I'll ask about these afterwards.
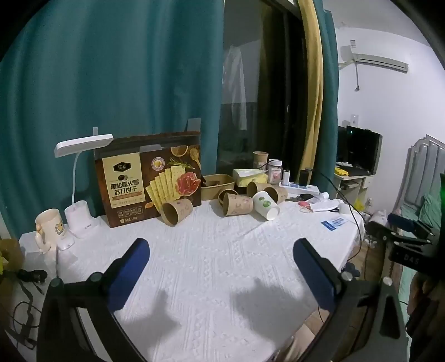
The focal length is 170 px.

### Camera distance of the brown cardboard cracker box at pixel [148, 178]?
18.6 in

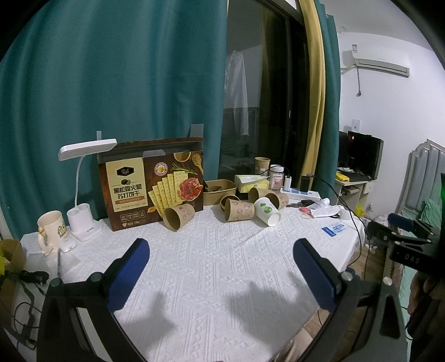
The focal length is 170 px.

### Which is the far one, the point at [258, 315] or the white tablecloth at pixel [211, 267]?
the white tablecloth at pixel [211, 267]

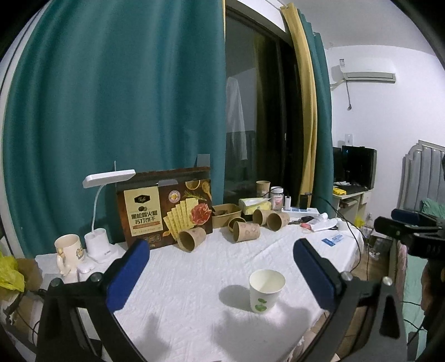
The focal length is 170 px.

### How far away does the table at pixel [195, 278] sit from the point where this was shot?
16.0 in

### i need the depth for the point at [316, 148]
44.6 in

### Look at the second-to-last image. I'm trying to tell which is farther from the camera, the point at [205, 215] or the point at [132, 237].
the point at [205, 215]

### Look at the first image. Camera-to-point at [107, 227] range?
17.4 in

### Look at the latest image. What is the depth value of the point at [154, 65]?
19.1 in

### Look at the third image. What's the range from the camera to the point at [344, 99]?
62.8 in

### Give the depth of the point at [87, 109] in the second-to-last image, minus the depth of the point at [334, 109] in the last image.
-54.0 in

